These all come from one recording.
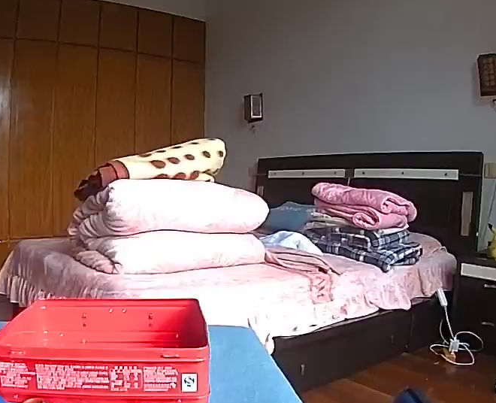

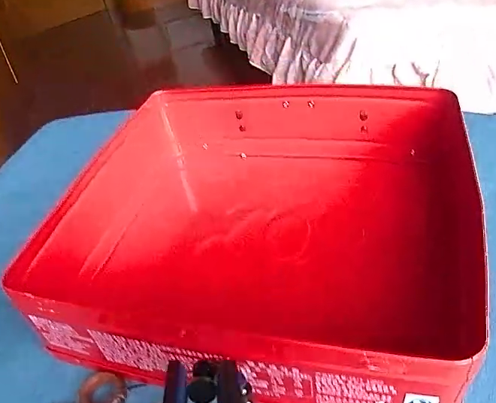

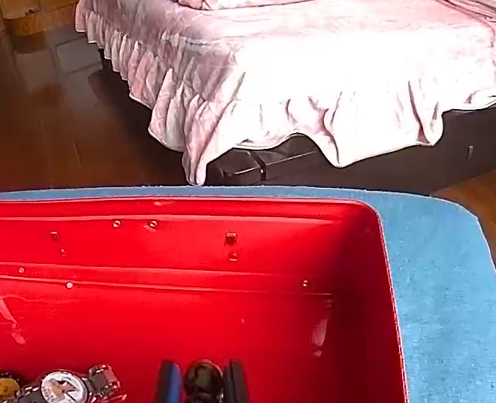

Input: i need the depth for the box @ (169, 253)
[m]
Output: 0.25 m
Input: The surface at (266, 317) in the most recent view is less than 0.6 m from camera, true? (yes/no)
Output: Yes
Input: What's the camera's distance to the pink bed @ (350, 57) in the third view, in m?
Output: 0.85 m
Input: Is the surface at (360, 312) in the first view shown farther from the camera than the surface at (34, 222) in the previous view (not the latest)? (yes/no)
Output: Yes
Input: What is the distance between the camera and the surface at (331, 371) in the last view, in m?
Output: 0.22 m
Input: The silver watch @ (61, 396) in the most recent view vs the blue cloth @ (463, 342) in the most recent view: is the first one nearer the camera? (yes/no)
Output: Yes
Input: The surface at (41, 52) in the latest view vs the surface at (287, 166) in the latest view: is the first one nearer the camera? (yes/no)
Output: No
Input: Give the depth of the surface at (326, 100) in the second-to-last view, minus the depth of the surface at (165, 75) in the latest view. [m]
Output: -0.65 m
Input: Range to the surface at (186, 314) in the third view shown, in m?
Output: 0.25 m
